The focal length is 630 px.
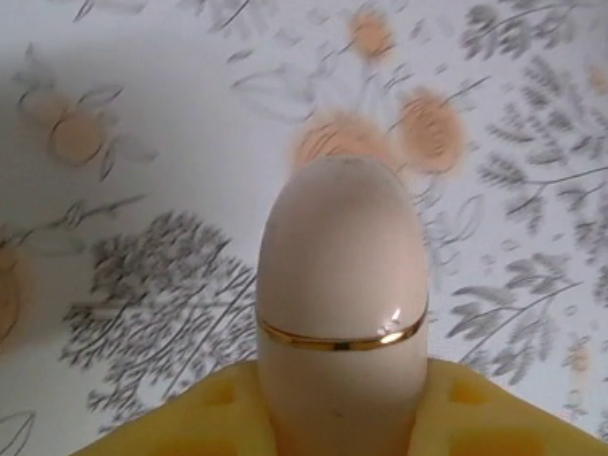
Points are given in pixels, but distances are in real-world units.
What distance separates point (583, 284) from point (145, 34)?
18.1cm

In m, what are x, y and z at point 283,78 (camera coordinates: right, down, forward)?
(-0.006, -0.044, 0.180)

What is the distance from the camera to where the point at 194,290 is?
153 mm

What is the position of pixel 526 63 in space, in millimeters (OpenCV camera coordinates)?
(91, -67, 249)

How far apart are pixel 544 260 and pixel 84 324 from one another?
0.162m

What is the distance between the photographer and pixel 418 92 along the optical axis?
0.690 ft

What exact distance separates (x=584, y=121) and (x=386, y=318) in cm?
22.8

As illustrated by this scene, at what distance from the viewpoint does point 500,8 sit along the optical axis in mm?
248

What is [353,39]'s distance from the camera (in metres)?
0.199

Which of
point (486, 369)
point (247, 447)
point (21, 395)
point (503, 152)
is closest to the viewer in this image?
point (247, 447)

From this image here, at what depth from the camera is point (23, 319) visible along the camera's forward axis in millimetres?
131

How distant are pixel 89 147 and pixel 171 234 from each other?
0.028m

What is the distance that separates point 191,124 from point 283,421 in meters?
0.101

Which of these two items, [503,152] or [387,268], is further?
[503,152]

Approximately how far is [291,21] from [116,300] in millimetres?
97

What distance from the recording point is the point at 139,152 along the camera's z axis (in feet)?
0.498

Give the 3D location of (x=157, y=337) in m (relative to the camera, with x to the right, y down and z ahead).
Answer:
(-0.033, 0.024, 0.146)

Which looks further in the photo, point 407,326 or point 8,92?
point 8,92

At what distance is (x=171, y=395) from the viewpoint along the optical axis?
14.5 centimetres

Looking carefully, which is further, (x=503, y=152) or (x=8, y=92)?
(x=503, y=152)

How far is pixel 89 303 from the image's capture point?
0.456 ft

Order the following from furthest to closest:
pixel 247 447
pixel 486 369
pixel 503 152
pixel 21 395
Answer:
pixel 503 152 → pixel 486 369 → pixel 21 395 → pixel 247 447

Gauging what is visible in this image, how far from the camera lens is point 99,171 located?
0.146 meters
